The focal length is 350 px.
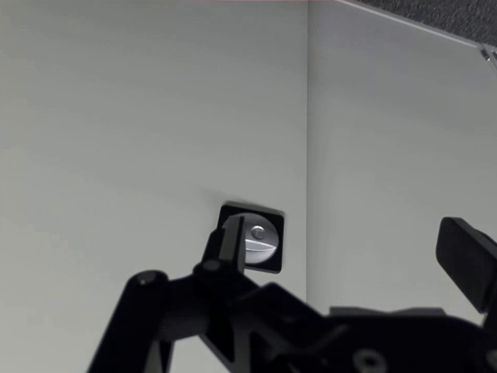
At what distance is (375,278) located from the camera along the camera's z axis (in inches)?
19.49

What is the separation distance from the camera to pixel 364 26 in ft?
3.461

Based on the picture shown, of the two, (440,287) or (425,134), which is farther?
(425,134)

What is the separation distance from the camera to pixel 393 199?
0.605m

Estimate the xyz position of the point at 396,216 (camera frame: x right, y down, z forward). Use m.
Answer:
(0.248, 0.051, 0.579)

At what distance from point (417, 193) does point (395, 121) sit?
0.206 m

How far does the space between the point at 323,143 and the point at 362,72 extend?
331 mm

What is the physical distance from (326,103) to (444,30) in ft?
2.535

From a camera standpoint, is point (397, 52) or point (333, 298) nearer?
point (333, 298)

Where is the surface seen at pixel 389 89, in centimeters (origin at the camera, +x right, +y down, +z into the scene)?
(34.5, -23.9, 84.8)

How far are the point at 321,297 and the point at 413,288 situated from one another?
145mm

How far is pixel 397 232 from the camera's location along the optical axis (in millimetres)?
556

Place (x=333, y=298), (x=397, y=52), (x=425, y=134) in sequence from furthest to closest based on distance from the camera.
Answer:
(x=397, y=52)
(x=425, y=134)
(x=333, y=298)

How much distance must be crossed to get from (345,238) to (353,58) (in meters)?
0.571

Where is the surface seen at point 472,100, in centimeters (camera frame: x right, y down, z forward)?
(60.3, -23.2, 91.5)

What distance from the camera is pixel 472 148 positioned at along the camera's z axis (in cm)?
76.2

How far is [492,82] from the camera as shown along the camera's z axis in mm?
1024

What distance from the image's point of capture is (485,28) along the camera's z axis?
117.0 cm

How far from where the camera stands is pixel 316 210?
1.809 ft

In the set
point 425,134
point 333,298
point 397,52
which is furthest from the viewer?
point 397,52

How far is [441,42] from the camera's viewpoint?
44.52 inches

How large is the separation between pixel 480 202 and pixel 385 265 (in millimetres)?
287
